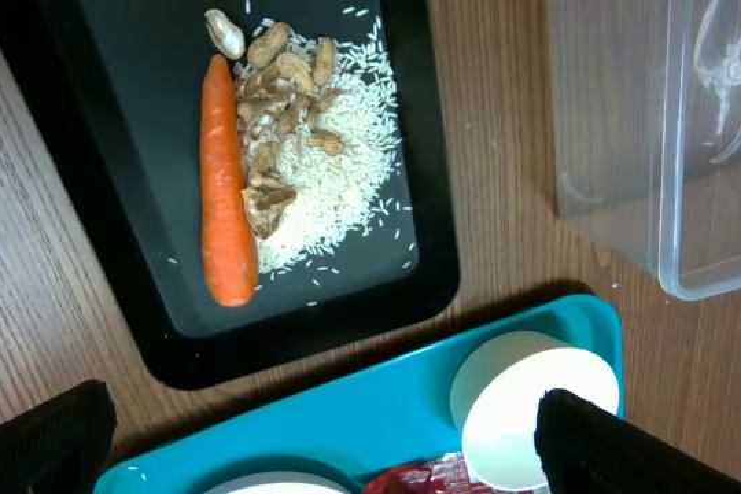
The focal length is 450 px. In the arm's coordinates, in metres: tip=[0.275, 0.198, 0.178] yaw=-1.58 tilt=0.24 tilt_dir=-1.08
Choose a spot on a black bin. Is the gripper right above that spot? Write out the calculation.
Black bin: at (147, 275)
Where the gripper would land: (262, 213)
Offset right in the picture ≈ -0.068 m
Offset up in the picture ≈ -0.041 m
Picture right, in the arm's axes = (cos(yaw), sin(yaw)) = (cos(-1.58), sin(-1.58)) = (-0.009, -1.000)
Picture up, in the arm's axes = (-sin(yaw), cos(yaw)) = (1.000, -0.009)
Move = offset right * picture right + offset up * picture up = -0.068 * (-0.009, -1.000) + (-0.041) * (1.000, -0.009) = (-0.040, 0.068) m
Target = tip + move = (0.275, 0.198) + (-0.040, 0.068) = (0.235, 0.266) m
Length of the move = sqrt((-0.040)^2 + 0.068^2) = 0.079 m
Lined up (within 0.02 m)? 0.079 >= 0.02, so no
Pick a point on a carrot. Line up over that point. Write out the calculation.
Carrot: at (227, 185)
Where the gripper would land: (262, 213)
Offset right in the picture ≈ -0.018 m
Offset up in the picture ≈ 0.015 m
Picture right, in the arm's axes = (cos(yaw), sin(yaw)) = (cos(-1.58), sin(-1.58)) = (-0.009, -1.000)
Picture up, in the arm's axes = (-sin(yaw), cos(yaw)) = (1.000, -0.009)
Move = offset right * picture right + offset up * picture up = -0.018 * (-0.009, -1.000) + 0.015 * (1.000, -0.009) = (0.015, 0.018) m
Target = tip + move = (0.275, 0.198) + (0.015, 0.018) = (0.290, 0.216) m
Length of the move = sqrt(0.015^2 + 0.018^2) = 0.023 m
Already lined up (within 0.02 m)? 0.023 >= 0.02, so no
